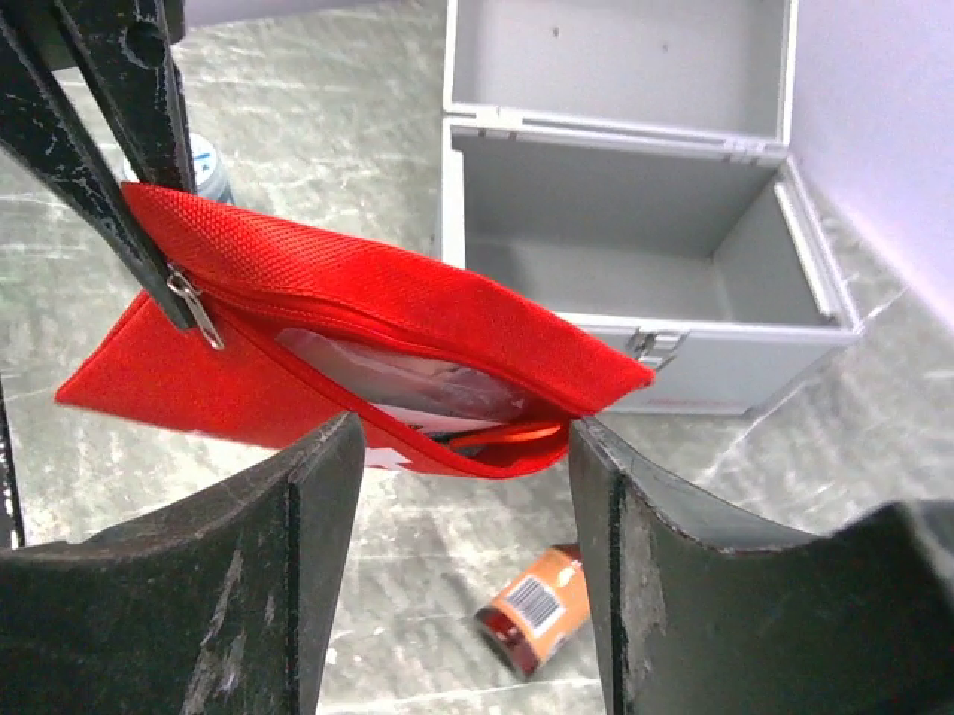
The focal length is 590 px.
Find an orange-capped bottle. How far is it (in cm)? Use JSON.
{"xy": [541, 607], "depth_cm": 31.6}
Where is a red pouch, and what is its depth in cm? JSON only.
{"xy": [270, 274], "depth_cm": 14.5}
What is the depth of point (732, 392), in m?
0.408
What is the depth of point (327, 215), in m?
0.483
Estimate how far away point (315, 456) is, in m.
0.113
